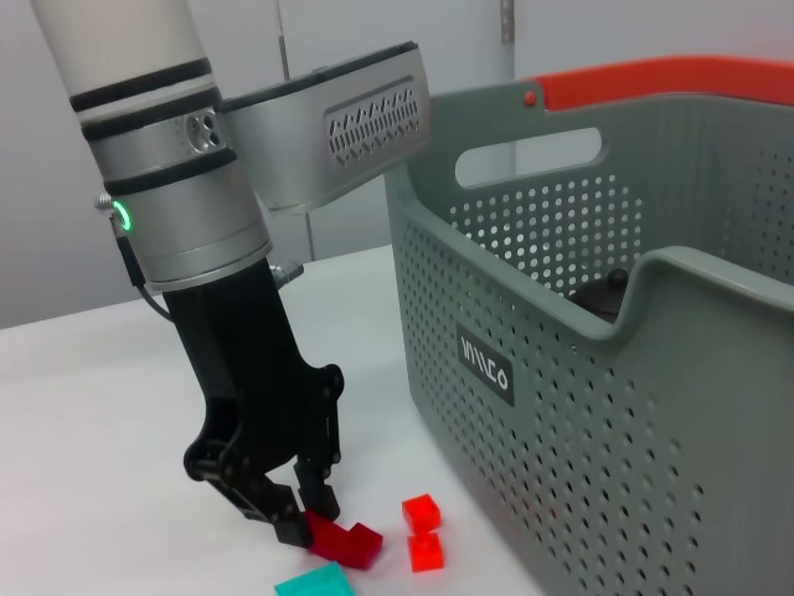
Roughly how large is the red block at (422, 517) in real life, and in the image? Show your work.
True size ≈ 1.7 cm
Opposite edges: (416, 498), (427, 530)
Size in pixels = √((427 - 416)² + (530 - 498)²) = 34 px
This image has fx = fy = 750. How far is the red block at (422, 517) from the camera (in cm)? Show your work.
Depth = focal length × true size / size in pixels = 750 × 1.7 / 34 = 37.5 cm
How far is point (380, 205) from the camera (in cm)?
83.6
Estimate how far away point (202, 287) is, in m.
0.311
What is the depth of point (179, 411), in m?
0.520
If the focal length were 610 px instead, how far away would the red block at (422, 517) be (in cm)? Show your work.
Depth = focal length × true size / size in pixels = 610 × 1.7 / 34 = 30.5 cm
